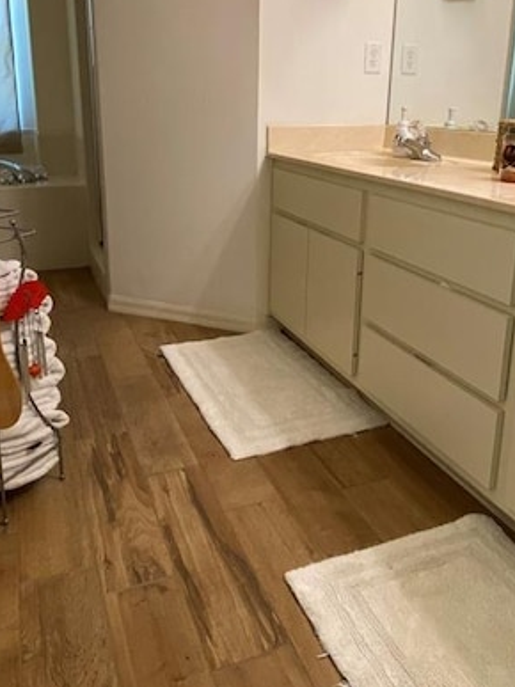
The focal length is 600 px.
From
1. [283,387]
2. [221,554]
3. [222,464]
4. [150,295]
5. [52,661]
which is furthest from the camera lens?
[150,295]

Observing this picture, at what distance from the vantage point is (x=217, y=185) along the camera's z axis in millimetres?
2539

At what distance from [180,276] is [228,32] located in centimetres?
109

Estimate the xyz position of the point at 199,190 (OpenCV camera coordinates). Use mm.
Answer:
(-254, -695, 2574)

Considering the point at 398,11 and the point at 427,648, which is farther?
the point at 398,11

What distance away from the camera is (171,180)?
102 inches

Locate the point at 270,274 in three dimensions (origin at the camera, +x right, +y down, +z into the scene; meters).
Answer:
(0.06, -0.33, 2.59)

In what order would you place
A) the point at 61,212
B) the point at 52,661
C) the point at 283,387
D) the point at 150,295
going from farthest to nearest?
the point at 61,212 → the point at 150,295 → the point at 283,387 → the point at 52,661

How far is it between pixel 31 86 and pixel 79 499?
3332 millimetres

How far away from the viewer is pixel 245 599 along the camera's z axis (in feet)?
4.62

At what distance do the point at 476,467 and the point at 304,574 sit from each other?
0.50 metres

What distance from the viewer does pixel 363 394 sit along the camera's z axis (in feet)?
6.83

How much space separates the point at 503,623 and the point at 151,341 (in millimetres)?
1726

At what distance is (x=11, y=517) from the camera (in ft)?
5.40

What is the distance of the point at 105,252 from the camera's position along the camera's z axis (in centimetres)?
296

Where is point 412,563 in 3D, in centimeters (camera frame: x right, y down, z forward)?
(36, 49, 149)

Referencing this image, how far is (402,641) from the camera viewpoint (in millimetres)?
1300

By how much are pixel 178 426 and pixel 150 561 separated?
0.58m

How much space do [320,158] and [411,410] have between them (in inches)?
39.9

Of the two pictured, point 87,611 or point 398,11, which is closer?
point 87,611

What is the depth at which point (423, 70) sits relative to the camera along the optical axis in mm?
2331

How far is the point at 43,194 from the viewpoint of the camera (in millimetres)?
3420

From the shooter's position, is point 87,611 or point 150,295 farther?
point 150,295
